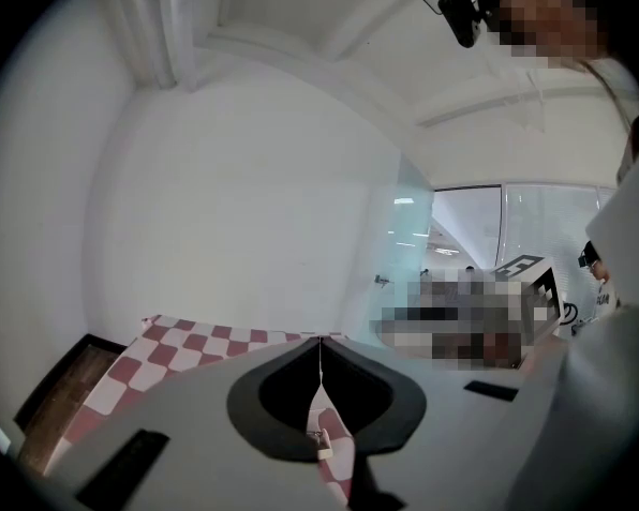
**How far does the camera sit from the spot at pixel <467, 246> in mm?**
3037 mm

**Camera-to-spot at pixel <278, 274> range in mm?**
1159 mm

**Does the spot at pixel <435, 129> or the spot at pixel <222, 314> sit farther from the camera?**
the spot at pixel <435, 129>

